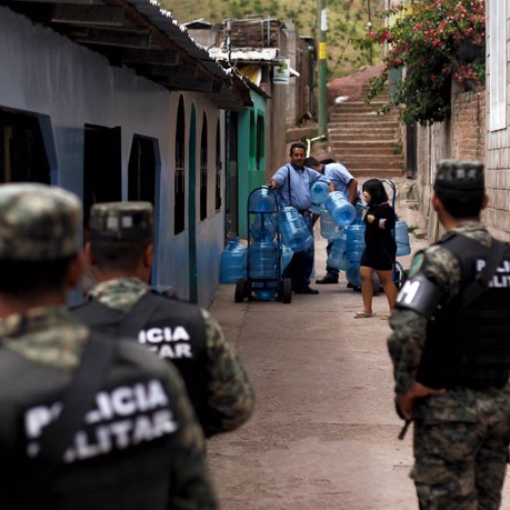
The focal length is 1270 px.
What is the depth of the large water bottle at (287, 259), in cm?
1544.5
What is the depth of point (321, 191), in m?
15.469
